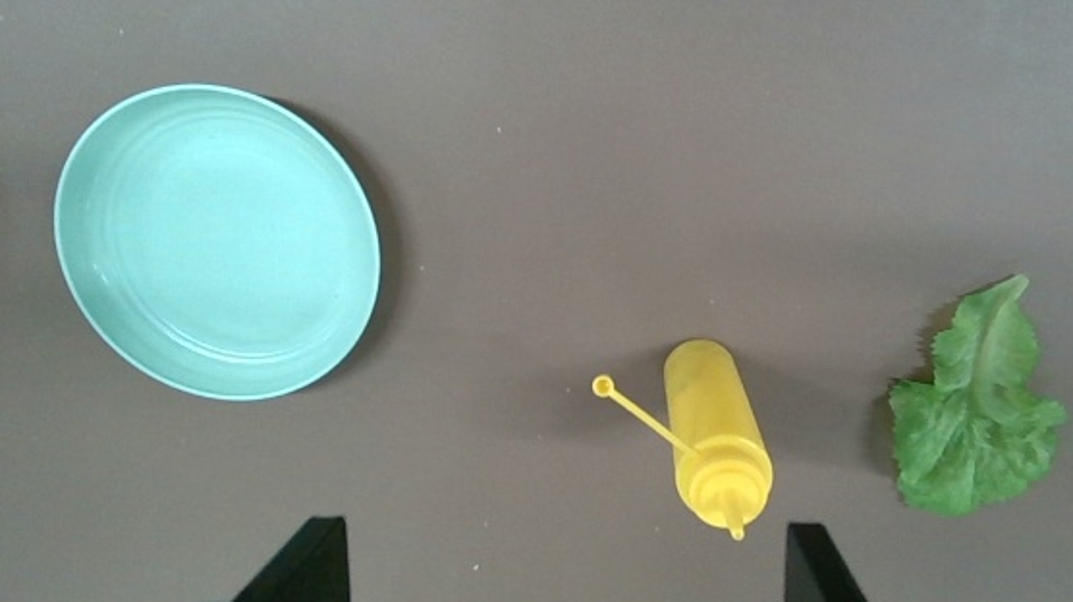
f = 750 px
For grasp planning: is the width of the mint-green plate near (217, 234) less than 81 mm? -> Nope.
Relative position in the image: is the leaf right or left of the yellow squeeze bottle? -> Right.
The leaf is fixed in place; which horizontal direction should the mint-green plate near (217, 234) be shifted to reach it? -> Right.
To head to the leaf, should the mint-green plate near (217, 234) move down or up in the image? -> Down.
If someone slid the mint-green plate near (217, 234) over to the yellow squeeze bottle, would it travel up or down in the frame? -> Down.
